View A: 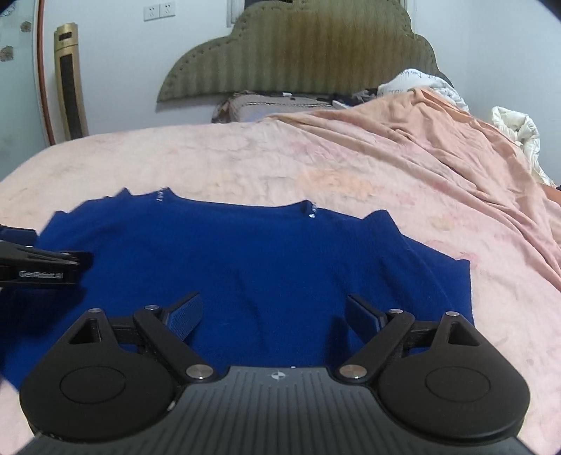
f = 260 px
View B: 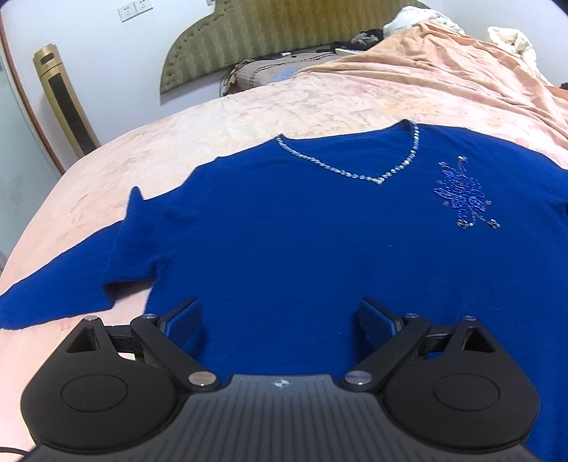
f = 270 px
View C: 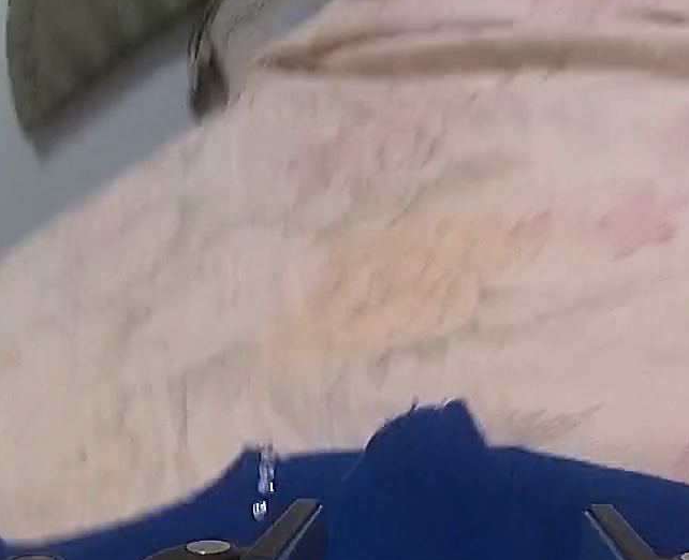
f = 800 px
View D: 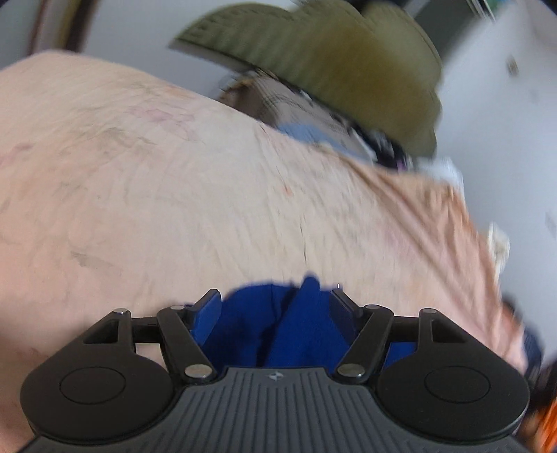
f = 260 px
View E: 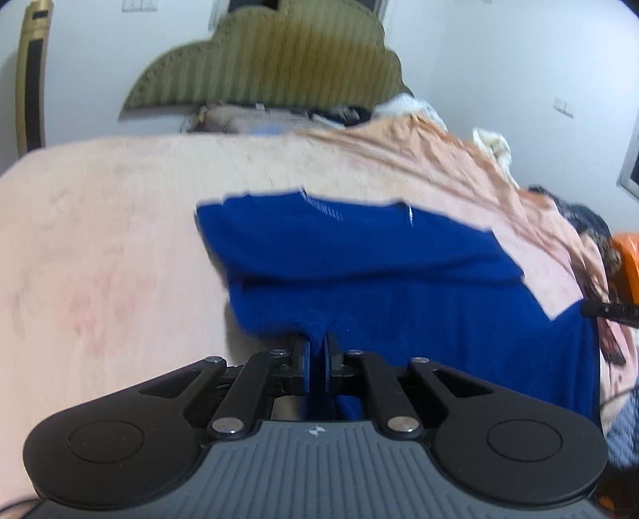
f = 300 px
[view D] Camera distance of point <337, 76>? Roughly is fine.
1174 millimetres
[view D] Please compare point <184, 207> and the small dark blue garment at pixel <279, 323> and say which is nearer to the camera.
The small dark blue garment at pixel <279, 323>
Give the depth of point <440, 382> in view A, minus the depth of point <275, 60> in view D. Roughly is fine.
-990 millimetres
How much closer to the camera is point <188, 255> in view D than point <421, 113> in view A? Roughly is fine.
330 millimetres
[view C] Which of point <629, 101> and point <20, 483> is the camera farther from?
Point <20, 483>
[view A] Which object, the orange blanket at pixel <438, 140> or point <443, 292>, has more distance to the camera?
The orange blanket at pixel <438, 140>
